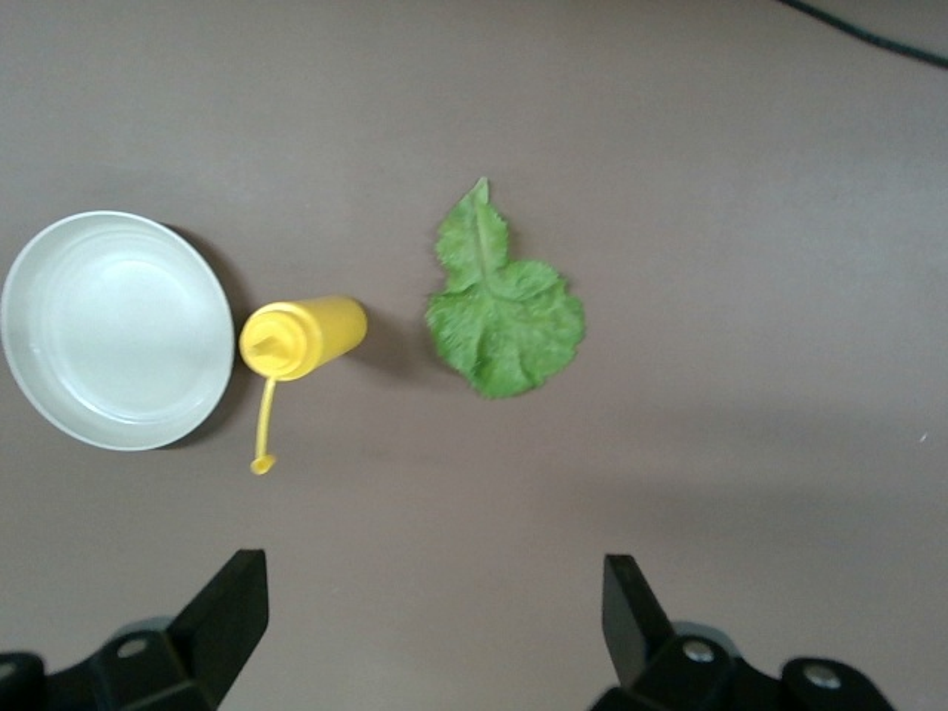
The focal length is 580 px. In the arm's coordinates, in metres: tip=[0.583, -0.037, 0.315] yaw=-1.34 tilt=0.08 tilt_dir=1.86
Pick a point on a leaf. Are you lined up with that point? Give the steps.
Leaf: at (505, 322)
Going straight down, the gripper lands at: (489, 385)
Error right in the picture ≈ 0.013 m
Error up in the picture ≈ 0.052 m
Picture right, in the arm's axes = (cos(yaw), sin(yaw)) = (cos(-1.34), sin(-1.34)) = (0.229, -0.973)
Picture up, in the arm's axes = (-sin(yaw), cos(yaw)) = (0.973, 0.229)
Move = error right × picture right + error up × picture up = 0.013 × (0.229, -0.973) + 0.052 × (0.973, 0.229) = (0.054, -0.001) m
New position = tip + move = (0.583, -0.037) + (0.054, -0.001) = (0.637, -0.038) m
Distance to move = √(0.054² + (-0.001)²) = 0.054 m
Lined up (within 0.02 m)? 0.054 ≥ 0.02, so no
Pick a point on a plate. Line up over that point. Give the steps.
Plate: at (116, 326)
Going straight down, the gripper lands at: (489, 385)
Error right in the picture ≈ -0.319 m
Error up in the picture ≈ 0.049 m
Picture right, in the arm's axes = (cos(yaw), sin(yaw)) = (cos(-1.34), sin(-1.34)) = (0.229, -0.973)
Picture up, in the arm's axes = (-sin(yaw), cos(yaw)) = (0.973, 0.229)
Move = error right × picture right + error up × picture up = -0.319 × (0.229, -0.973) + 0.049 × (0.973, 0.229) = (-0.025, 0.322) m
New position = tip + move = (0.583, -0.037) + (-0.025, 0.322) = (0.558, 0.285) m
Distance to move = √((-0.025)² + 0.322²) = 0.323 m
Lined up before moving (within 0.02 m)? 0.323 ≥ 0.02, so no
